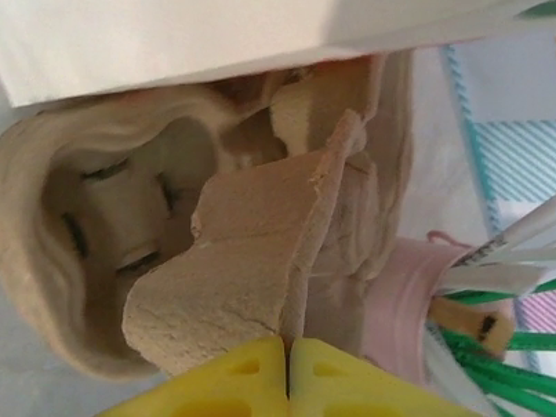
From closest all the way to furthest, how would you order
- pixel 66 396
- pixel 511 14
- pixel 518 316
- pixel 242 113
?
pixel 511 14, pixel 242 113, pixel 66 396, pixel 518 316

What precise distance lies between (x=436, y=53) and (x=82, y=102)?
0.35 metres

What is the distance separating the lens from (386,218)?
0.953 ft

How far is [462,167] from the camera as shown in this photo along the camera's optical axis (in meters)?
0.50

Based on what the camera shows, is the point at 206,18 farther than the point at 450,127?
No

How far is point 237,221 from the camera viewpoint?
0.430 ft

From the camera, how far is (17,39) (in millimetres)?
189

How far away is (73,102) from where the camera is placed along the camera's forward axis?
0.641 feet

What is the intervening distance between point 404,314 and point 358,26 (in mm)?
228

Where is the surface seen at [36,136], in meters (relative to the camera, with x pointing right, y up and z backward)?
(-0.082, 0.025, -0.181)

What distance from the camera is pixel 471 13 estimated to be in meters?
0.07

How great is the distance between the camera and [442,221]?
0.48 meters

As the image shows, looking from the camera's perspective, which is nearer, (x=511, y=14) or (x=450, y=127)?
(x=511, y=14)

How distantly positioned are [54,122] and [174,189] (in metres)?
0.07

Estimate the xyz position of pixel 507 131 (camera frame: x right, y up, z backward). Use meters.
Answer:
(0.213, 0.071, -0.499)

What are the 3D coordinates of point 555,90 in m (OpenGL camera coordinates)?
(0.233, 0.099, -0.447)

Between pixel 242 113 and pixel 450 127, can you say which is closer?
pixel 242 113

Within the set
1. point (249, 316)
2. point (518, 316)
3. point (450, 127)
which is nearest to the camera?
point (249, 316)

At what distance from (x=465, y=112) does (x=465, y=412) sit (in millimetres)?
485

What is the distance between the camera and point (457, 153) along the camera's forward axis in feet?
1.60

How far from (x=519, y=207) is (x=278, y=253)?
0.49 meters

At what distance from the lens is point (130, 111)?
196mm

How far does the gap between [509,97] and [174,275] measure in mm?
437
